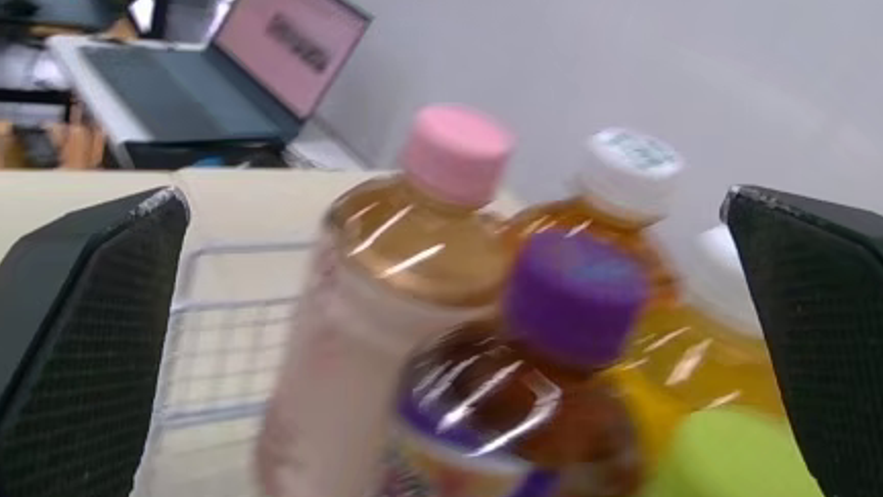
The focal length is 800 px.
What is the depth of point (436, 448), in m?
0.189
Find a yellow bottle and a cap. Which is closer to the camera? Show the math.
Yellow bottle: pixel (630, 170), depth ≈ 26.1 cm
Cap: pixel (575, 293), depth ≈ 17.8 cm
Comparison: 17.8 < 26.1
Closer to the camera: cap
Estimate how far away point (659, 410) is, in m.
0.204
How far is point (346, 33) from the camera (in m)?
1.230
